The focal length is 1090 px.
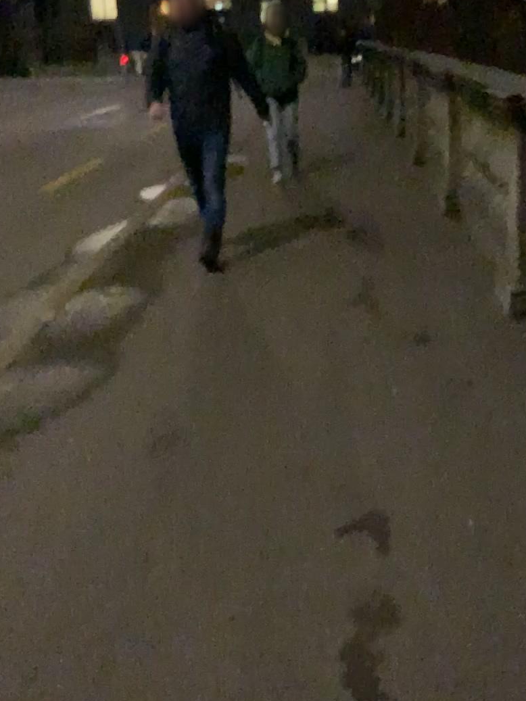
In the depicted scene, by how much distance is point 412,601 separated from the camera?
2784 millimetres

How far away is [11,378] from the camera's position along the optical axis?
5072mm

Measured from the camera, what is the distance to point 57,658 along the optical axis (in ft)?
8.90

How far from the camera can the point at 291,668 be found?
2560 millimetres

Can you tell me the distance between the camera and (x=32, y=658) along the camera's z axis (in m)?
2.72

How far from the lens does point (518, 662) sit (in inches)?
96.3

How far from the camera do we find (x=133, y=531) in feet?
11.1

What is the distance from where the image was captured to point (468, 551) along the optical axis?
301cm

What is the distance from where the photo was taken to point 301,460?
3.81 m
